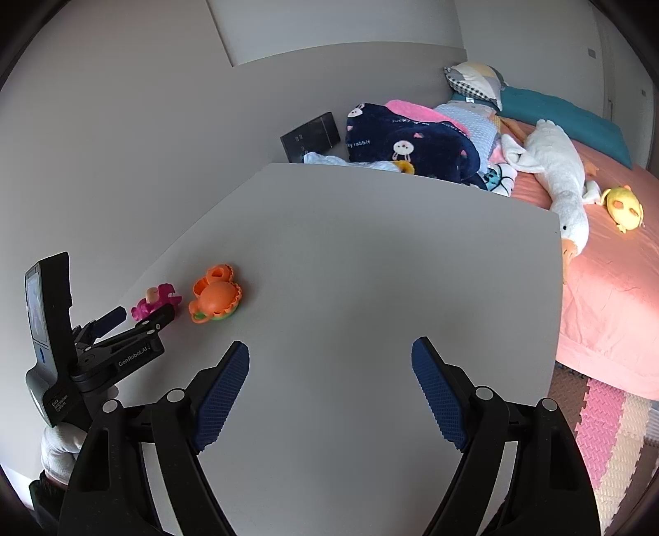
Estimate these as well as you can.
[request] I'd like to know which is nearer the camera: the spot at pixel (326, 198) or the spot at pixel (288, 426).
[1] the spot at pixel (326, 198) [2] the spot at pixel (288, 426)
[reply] 2
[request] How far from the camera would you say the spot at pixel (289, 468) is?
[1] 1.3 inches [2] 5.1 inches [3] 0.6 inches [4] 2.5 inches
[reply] 2
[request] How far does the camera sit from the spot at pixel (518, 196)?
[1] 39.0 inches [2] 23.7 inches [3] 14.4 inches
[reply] 2
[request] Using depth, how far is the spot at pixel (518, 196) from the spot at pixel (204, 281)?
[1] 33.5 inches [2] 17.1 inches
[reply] 1
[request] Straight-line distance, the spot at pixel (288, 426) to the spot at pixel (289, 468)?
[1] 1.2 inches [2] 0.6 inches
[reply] 1
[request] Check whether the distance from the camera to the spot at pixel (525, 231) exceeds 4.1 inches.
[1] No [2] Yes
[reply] 2
